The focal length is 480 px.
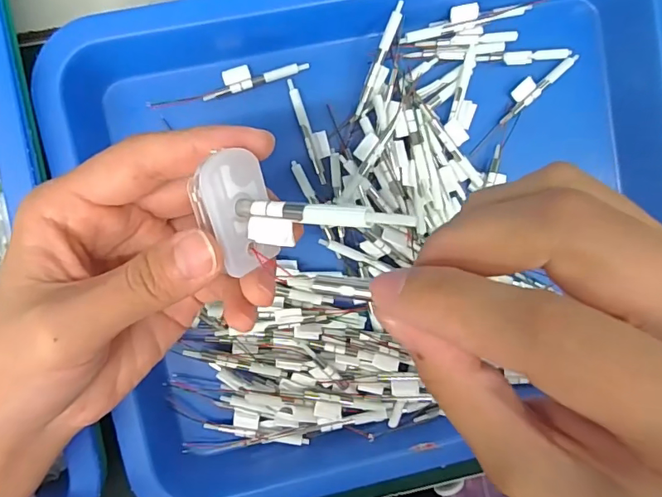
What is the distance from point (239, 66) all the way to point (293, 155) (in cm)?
5.6

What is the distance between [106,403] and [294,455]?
13.2 centimetres

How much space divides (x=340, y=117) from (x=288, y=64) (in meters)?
0.040

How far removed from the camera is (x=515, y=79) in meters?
0.279

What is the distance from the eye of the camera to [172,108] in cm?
25.6

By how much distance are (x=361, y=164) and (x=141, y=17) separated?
13.2 cm

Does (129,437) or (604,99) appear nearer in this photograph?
(129,437)

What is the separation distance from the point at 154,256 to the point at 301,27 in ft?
0.562

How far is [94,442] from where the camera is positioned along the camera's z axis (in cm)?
23.9

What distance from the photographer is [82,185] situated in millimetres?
150

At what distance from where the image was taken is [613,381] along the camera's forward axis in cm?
9.1

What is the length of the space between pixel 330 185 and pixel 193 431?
6.35 inches

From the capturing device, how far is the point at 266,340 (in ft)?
0.903

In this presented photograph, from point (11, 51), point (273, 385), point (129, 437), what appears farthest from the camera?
point (273, 385)

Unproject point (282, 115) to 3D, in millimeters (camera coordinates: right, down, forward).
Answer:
(-27, -74, 266)

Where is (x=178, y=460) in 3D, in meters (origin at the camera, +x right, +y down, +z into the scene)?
(-0.086, 0.119, 0.272)

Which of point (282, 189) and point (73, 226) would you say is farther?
point (282, 189)

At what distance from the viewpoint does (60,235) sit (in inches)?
5.92

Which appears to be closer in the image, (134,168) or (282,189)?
(134,168)

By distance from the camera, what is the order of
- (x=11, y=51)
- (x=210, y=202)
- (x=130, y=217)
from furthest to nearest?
(x=11, y=51) > (x=130, y=217) > (x=210, y=202)

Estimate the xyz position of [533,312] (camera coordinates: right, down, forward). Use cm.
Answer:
(3.9, 1.2, 9.6)

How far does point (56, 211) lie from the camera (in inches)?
5.87

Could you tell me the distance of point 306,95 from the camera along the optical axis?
0.876 ft
